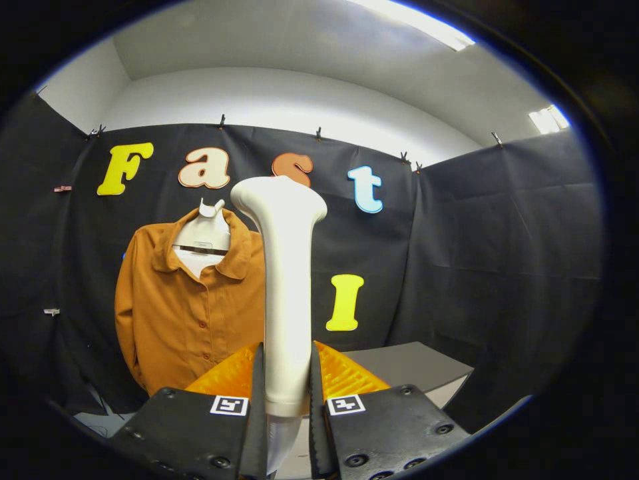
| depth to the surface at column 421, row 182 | 1.184 metres. |
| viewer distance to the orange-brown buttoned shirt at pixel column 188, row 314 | 0.396 metres. |
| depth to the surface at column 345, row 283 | 0.985 metres. |
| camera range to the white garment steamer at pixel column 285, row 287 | 0.124 metres. |
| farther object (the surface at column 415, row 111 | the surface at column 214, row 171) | The surface at column 415, row 111. |
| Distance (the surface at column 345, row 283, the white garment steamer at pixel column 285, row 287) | 0.894 metres. |
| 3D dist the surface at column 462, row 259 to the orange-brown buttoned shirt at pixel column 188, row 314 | 1.100 metres. |
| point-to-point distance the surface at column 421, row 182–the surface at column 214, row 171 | 1.134 metres. |
